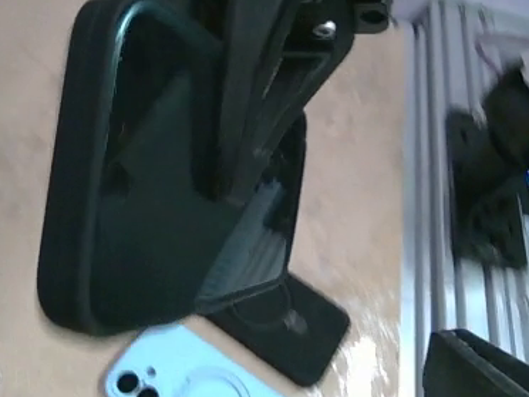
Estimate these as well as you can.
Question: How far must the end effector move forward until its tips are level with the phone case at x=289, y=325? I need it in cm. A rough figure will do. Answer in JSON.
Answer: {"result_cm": 27}

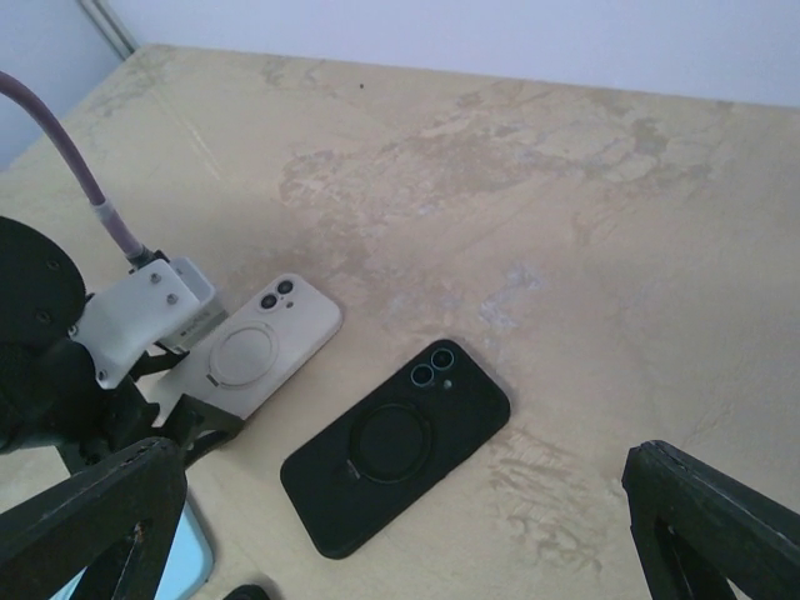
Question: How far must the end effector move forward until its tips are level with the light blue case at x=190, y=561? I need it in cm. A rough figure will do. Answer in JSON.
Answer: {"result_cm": 13}

